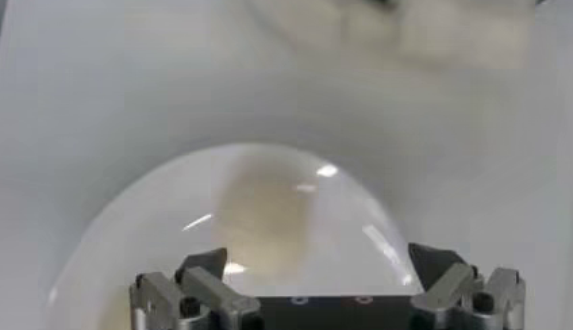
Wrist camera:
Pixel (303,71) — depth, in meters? 0.408 meters.
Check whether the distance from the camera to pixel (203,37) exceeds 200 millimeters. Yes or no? Yes.
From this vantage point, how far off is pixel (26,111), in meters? 0.348 meters.
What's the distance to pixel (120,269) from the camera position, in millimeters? 359 millimeters.
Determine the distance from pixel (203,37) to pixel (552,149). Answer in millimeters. 393 millimeters.
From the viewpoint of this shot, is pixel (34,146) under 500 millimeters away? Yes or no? Yes.
